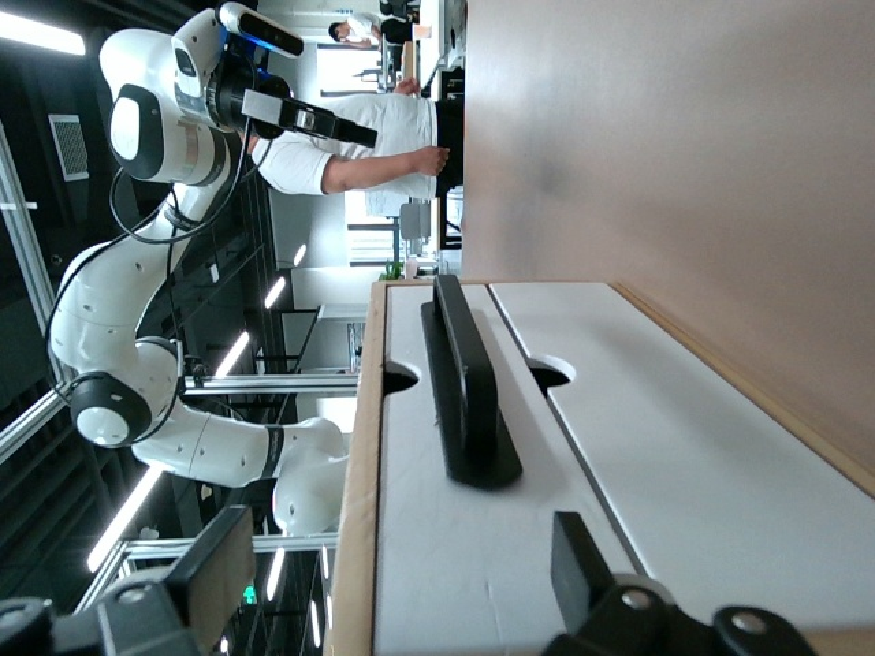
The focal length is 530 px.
Measured sideways from the fingers, the position of the handle @ [465, 384] is 21 mm right.
Along the tool axis, the handle @ [465, 384] sits beyond the tool tip by 47 mm.
According to the wrist camera, the handle @ [465, 384] sits relative to the claw's center line at 33 mm up.
